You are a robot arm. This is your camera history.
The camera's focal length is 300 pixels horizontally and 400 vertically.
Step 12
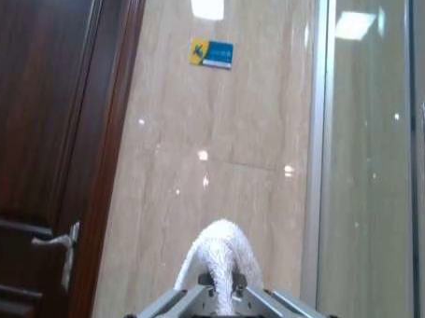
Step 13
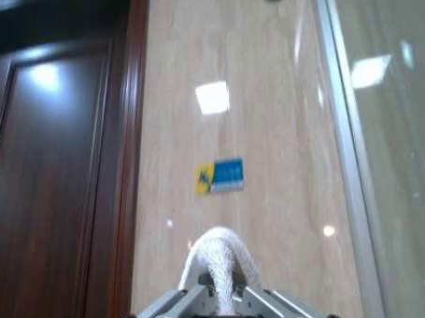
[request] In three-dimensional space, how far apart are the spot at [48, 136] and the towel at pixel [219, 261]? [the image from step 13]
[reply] Around 1.046 metres.
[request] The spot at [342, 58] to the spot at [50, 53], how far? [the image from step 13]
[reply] Around 1.056 metres.
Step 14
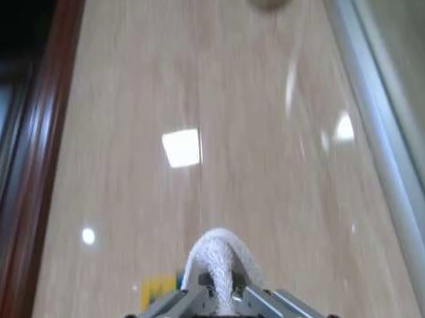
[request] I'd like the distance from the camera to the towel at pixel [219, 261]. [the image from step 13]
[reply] Around 0.196 metres.
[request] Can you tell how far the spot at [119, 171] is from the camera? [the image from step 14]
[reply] Around 0.395 metres.
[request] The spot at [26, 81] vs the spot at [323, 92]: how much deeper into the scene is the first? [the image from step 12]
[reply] Around 0.143 metres.
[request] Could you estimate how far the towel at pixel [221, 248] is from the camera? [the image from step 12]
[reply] Around 0.206 metres.
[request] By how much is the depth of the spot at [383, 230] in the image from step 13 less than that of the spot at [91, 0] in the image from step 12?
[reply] 0.450 metres.
